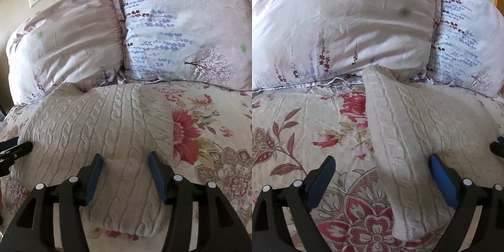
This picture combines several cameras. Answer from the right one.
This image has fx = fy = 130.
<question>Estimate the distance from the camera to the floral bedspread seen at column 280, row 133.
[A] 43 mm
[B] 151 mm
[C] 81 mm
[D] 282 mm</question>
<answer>B</answer>
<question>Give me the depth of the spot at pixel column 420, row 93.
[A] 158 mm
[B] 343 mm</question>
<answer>A</answer>
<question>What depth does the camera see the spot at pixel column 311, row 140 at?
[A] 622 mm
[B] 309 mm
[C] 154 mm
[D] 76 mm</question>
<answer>C</answer>
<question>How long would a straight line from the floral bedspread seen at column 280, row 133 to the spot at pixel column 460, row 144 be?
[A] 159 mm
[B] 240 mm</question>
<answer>B</answer>
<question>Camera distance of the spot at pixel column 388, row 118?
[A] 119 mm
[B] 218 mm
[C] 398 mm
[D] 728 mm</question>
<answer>A</answer>
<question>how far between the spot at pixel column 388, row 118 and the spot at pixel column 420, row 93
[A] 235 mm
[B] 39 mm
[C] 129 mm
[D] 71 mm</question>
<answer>D</answer>
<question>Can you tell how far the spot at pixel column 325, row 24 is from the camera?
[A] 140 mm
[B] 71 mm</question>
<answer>A</answer>
